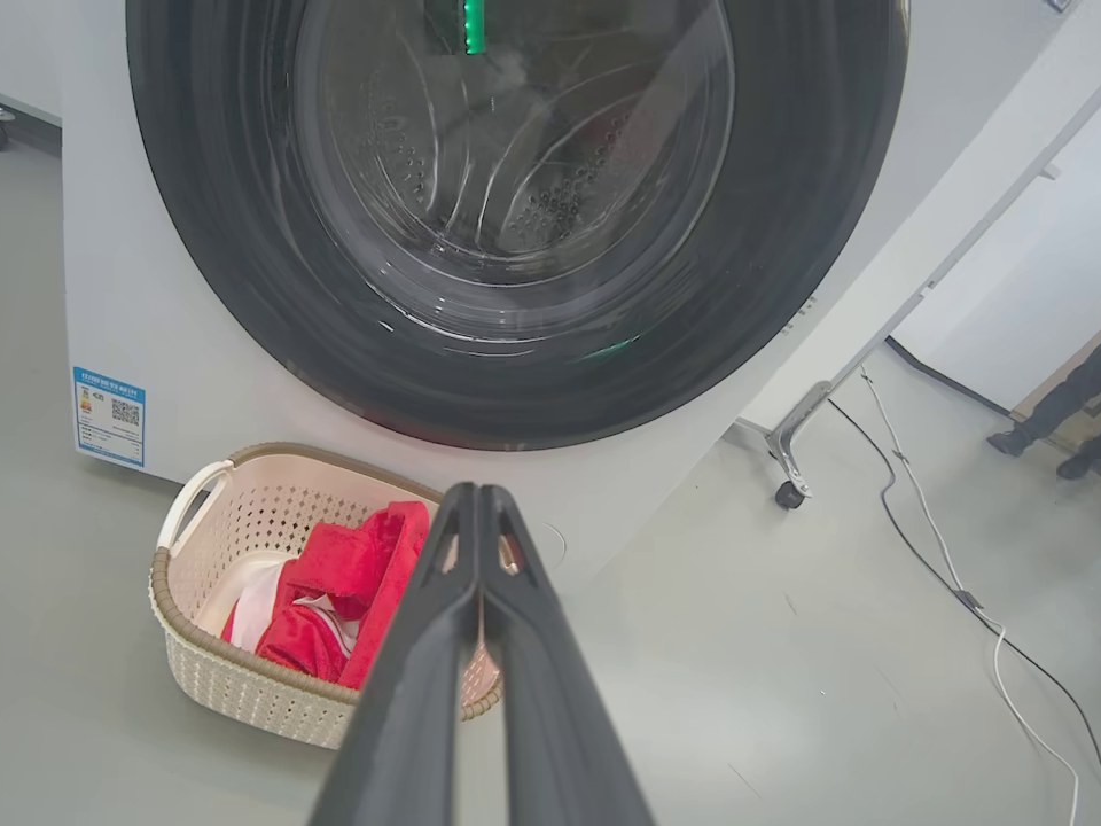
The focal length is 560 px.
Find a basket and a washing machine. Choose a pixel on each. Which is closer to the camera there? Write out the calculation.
Basket: pixel (293, 485), depth ~ 50.3 cm
Washing machine: pixel (461, 221), depth ~ 43.2 cm
Comparison: 43.2 < 50.3
Closer: washing machine
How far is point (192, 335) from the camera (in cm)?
44.7
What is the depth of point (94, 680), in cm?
41.1
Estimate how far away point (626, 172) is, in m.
0.394
